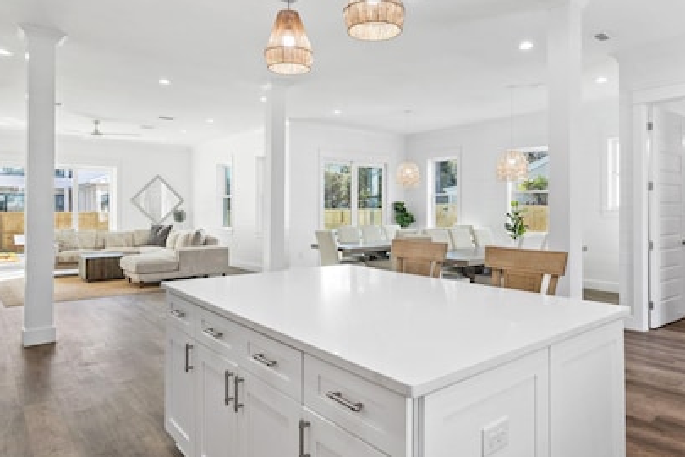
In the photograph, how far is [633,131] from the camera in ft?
14.9

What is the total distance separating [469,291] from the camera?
7.08ft

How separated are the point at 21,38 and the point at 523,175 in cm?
596

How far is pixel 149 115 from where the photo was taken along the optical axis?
323 inches

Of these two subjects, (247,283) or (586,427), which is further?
(247,283)

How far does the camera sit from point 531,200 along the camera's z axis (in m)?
7.89

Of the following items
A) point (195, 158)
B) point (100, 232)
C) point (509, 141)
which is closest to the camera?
point (509, 141)

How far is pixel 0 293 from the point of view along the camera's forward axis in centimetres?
738

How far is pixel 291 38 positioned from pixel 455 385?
5.64 feet

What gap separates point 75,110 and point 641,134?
7.75 m

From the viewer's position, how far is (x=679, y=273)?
4951 millimetres

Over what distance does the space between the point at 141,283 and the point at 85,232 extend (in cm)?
303

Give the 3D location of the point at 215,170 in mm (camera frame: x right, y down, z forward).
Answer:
(-2778, -1310, 10996)

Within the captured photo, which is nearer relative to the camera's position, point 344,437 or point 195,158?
point 344,437

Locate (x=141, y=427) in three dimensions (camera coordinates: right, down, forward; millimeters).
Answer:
(-1118, 1110, 2876)

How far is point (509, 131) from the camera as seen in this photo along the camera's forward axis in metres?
8.06

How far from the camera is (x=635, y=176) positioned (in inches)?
179

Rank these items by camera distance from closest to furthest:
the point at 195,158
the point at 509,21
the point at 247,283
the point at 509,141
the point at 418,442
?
the point at 418,442 < the point at 247,283 < the point at 509,21 < the point at 509,141 < the point at 195,158

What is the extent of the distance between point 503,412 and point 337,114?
707 cm

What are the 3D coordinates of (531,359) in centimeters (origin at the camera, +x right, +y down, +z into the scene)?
(55, 37, 138)

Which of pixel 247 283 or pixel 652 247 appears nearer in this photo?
pixel 247 283

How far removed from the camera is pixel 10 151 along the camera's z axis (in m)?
9.97

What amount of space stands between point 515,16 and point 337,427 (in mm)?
3584
